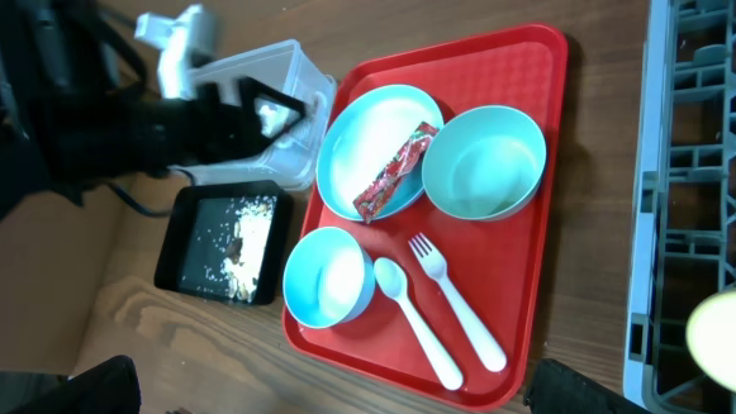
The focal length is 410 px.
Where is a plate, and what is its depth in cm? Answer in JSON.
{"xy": [373, 127], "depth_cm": 55.3}
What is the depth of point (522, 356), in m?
0.360
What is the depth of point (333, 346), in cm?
49.5
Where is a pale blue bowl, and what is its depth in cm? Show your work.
Location: (485, 153)
Edges: (484, 106), (484, 219)
Span in the image = 219 − 106 = 113 px
Actual span ≈ 11.5 cm
Depth = focal length × actual span ÷ span in the image = 410 × 11.5 ÷ 113 = 41.7 cm
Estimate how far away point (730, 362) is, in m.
0.220
